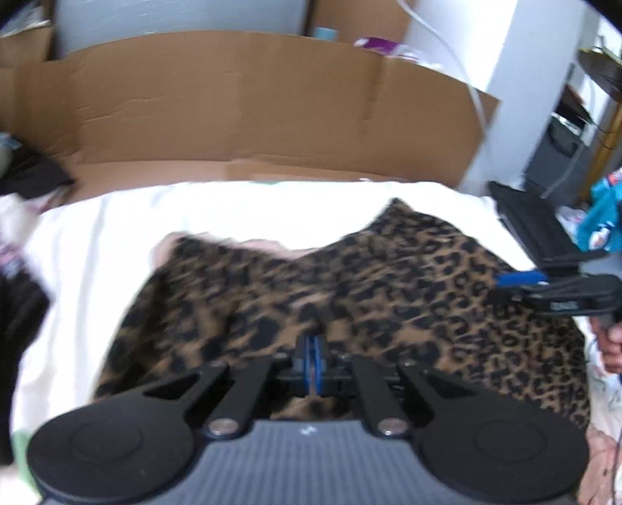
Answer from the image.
### distance camera the leopard-print garment @ <389, 295>
(Unit: centimetres) Answer in JSON.
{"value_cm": 24.5}

### How far does the camera sit from the white sheet @ <97, 252> in centimetres? Answer in JSON.
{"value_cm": 22.4}

### Depth to the spot at pixel <131, 63>, please. (Unit: centimetres) Answer in JSON.
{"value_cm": 28.3}

### Is the spot at pixel <147, 167> nearer to the point the photo was taken from than the spot at pixel <523, 315>? Answer in JSON.
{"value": false}

